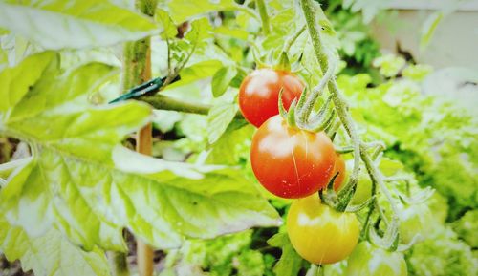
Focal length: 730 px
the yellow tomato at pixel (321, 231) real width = 1 in
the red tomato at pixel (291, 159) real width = 1 in
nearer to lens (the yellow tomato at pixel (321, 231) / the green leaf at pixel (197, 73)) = the yellow tomato
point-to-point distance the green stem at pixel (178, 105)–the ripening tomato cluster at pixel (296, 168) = 3 in
